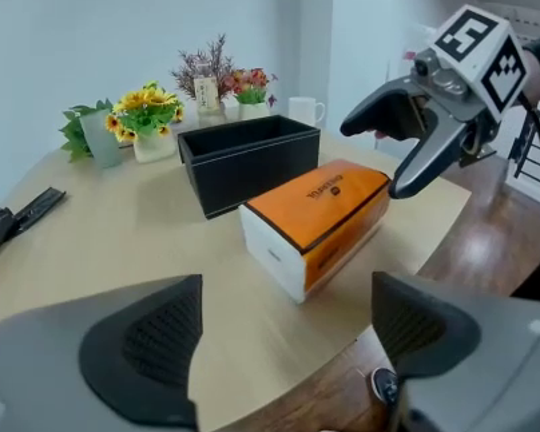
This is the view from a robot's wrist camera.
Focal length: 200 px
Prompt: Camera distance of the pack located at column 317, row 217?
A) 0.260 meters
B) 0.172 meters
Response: B) 0.172 meters

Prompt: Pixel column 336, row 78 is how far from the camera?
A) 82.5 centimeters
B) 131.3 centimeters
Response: A) 82.5 centimeters

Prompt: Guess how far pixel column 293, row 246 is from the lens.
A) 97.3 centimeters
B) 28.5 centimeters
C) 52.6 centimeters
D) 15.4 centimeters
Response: D) 15.4 centimeters

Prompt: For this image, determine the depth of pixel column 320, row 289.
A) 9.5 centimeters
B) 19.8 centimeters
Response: B) 19.8 centimeters

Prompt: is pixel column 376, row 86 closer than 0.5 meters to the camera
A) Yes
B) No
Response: B) No

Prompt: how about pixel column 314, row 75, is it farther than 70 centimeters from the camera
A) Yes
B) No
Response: A) Yes

